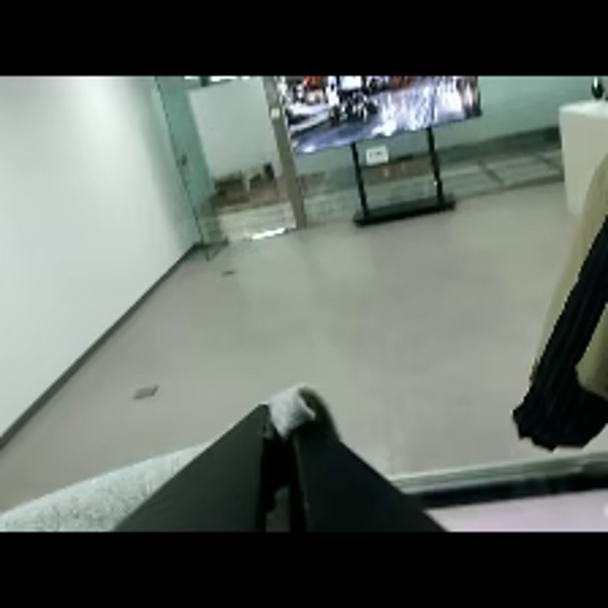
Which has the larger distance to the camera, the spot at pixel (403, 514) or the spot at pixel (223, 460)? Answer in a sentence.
Comparing the spot at pixel (223, 460) and the spot at pixel (403, 514), the more distant object is the spot at pixel (223, 460).
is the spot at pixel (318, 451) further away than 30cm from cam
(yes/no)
no
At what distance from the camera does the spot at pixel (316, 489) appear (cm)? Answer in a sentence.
The depth of the spot at pixel (316, 489) is 13.8cm.
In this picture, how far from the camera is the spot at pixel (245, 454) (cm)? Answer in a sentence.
The camera sees the spot at pixel (245, 454) at a depth of 15.5cm.
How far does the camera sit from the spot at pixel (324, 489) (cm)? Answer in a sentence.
The distance between the lens and the spot at pixel (324, 489) is 13.6cm.
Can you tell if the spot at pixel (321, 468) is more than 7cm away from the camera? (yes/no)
yes
